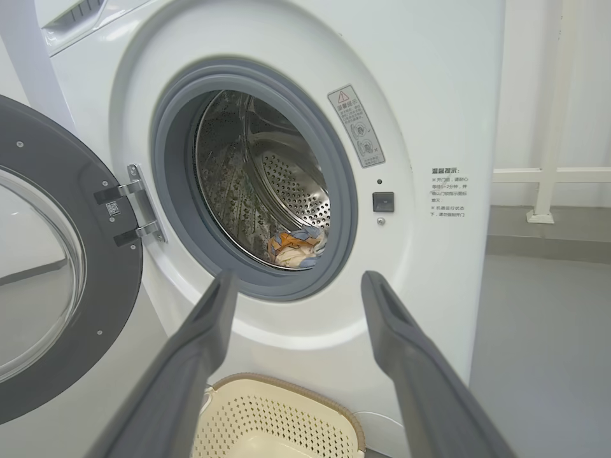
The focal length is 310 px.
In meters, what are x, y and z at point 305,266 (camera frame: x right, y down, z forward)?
(-0.001, 0.065, 0.531)

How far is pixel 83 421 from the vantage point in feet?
2.101

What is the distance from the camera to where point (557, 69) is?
909 millimetres

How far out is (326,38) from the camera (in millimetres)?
290

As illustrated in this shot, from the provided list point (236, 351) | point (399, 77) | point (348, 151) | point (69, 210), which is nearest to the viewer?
point (399, 77)

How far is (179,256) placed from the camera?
0.536 metres

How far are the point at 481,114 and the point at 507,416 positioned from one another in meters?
0.565

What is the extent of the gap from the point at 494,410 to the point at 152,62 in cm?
78.2

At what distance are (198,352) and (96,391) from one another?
2.985 feet

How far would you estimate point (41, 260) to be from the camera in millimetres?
395

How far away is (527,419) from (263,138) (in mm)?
790

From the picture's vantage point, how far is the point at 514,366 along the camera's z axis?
2.098 ft

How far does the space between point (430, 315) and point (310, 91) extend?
0.266 metres

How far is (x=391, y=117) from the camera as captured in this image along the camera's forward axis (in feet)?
0.959

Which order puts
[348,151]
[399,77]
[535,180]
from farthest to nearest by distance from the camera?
[535,180] > [348,151] > [399,77]

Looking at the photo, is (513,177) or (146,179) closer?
(146,179)

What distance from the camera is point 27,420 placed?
0.661m

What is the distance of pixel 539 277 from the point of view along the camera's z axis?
0.898m

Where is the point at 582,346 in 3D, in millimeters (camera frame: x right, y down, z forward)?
(593, 252, 659)

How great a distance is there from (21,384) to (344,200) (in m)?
0.514

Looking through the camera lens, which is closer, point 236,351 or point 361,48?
point 361,48

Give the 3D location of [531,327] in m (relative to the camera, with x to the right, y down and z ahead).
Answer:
(0.529, 0.232, 0.731)

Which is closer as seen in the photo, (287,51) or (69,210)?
(287,51)
